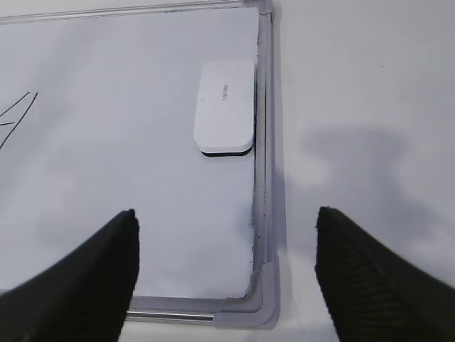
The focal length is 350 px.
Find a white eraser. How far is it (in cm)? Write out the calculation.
Position in the image: (225, 112)
Edges: (197, 106), (254, 107)
Size in the image = sqrt((254 - 197)^2 + (107 - 106)^2) = 57 px
Actual size: about 6.5 cm
Depth = focal length * actual size / size in the image = 350 * 6.5 / 57 = 39.9 cm
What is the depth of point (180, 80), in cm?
44.3
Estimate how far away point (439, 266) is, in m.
0.280
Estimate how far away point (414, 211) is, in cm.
31.0
